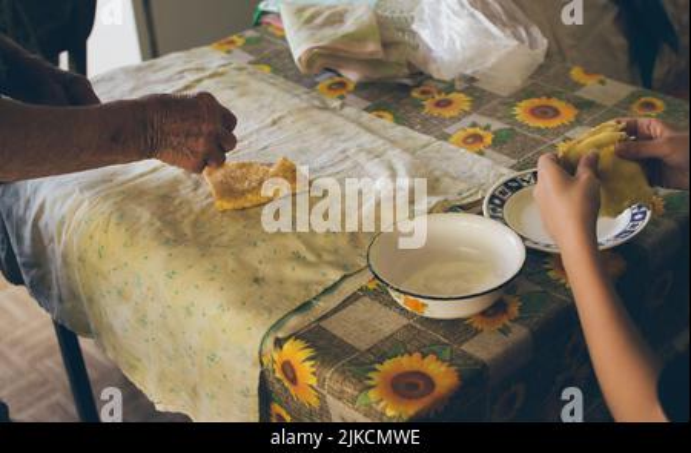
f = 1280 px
Figure out the length of the white enamel bowl.
About 0.7 ft

I want to know how far the white enamel bowl at column 447, row 264 is from the yellow crepe at column 610, row 168.
About 0.8 ft

